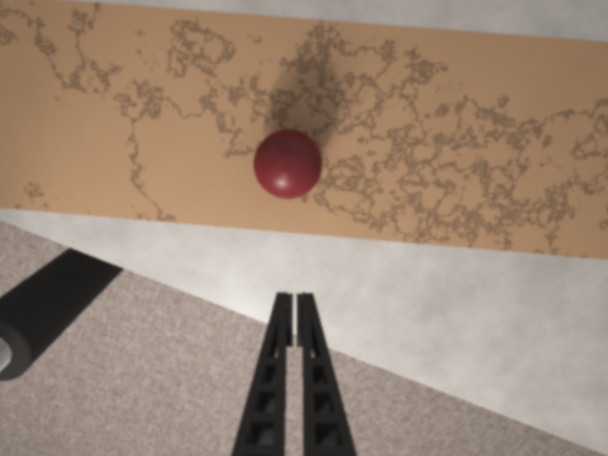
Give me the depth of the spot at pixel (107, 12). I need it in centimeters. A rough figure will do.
About 45 cm.
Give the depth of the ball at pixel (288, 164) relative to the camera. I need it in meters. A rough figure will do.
Roughly 0.43 m.
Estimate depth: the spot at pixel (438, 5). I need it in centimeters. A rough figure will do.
It's roughly 45 cm from the lens.
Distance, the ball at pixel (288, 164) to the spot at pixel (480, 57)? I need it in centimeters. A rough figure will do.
They're about 21 cm apart.
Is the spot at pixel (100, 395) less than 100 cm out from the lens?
No
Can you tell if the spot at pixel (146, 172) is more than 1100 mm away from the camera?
No
